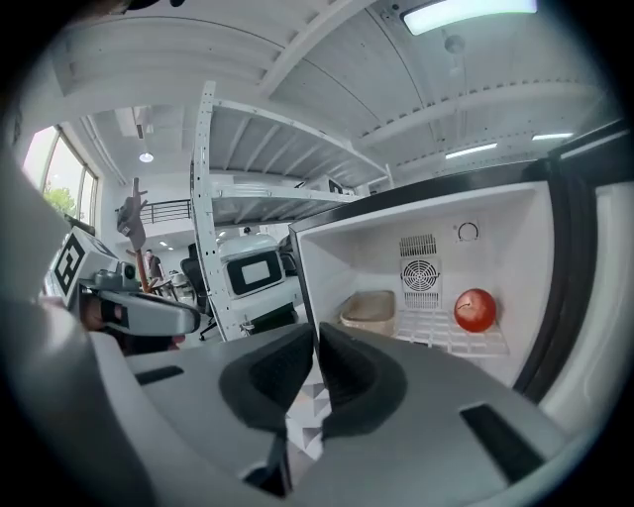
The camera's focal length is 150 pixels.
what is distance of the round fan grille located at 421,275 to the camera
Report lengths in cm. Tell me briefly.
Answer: The camera is 31.9cm from the round fan grille located at 421,275.
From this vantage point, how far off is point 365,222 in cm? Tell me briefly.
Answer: The camera is 21.9cm from point 365,222.
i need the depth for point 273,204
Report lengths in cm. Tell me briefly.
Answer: It's roughly 78.2cm from the lens.
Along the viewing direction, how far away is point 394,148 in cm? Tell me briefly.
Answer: Roughly 256.8cm.
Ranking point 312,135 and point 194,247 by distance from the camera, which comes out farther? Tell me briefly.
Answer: Point 194,247, I'd say.
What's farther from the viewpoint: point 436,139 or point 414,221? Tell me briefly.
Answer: That would be point 436,139.
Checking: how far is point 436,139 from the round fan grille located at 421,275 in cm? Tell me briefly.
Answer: Somewhere around 369.1cm.
